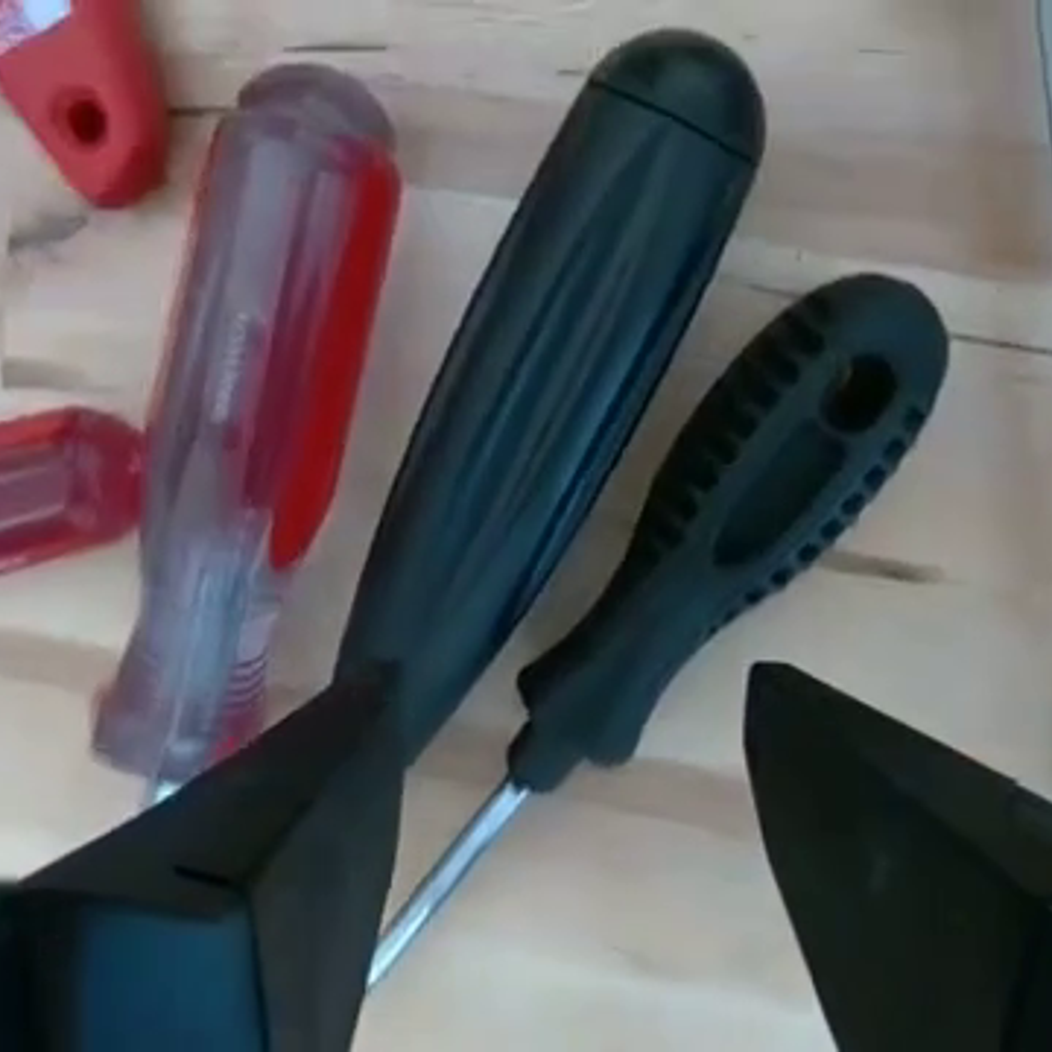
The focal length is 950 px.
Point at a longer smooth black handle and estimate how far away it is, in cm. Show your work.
Pixel: (618, 232)
Edges: (454, 347), (629, 434)
Span in pixels = √((629 − 454)² + (434 − 347)²) = 195 px
Actual span ≈ 2.6 cm
Distance from the camera = focal length × actual span / span in pixels = 950 × 2.6 / 195 = 12.7 cm
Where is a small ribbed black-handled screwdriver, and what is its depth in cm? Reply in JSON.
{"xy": [793, 439], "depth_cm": 12.5}
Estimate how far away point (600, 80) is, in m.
0.12
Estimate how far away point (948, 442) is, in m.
0.14
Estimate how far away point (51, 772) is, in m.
0.18
